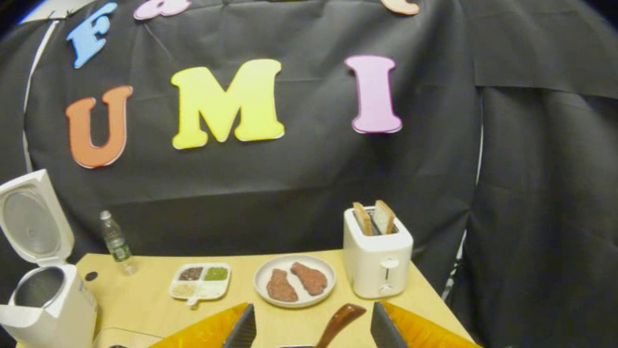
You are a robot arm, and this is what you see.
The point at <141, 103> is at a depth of 28 inches.
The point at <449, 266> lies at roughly 36 inches from the camera.
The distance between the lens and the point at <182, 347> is 3 inches.
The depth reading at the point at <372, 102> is 31 inches.
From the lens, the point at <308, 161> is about 32 inches away.
